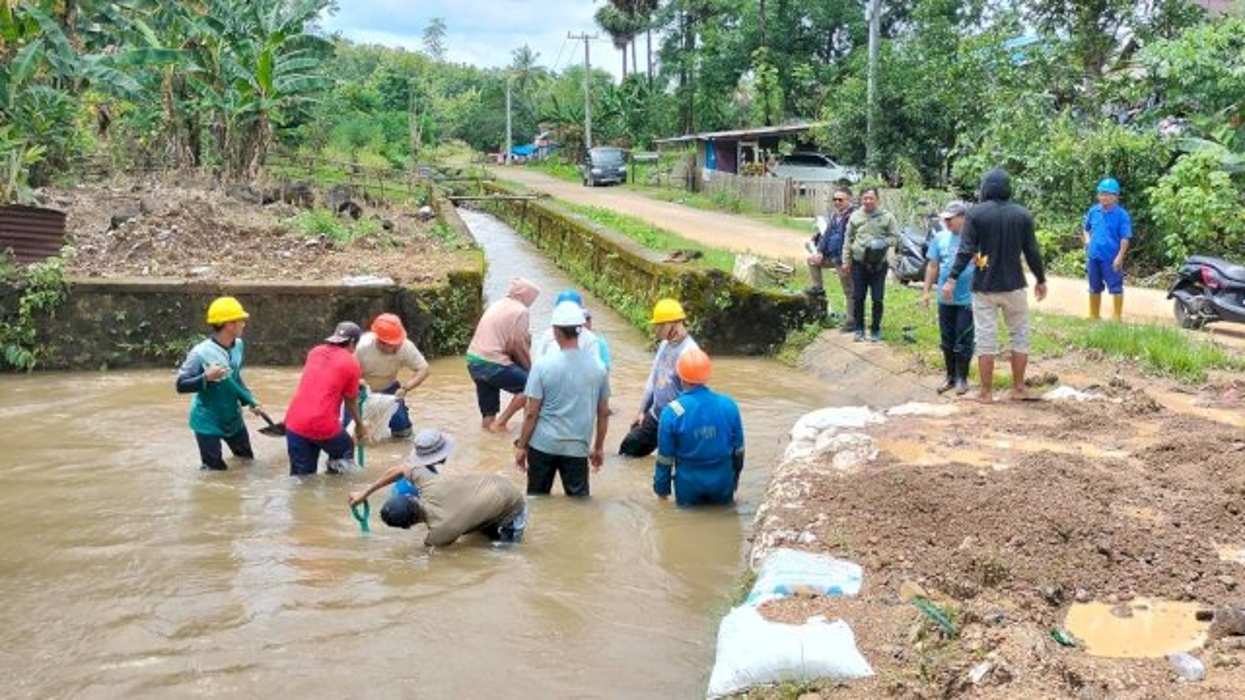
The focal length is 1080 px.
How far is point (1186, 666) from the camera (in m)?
3.566
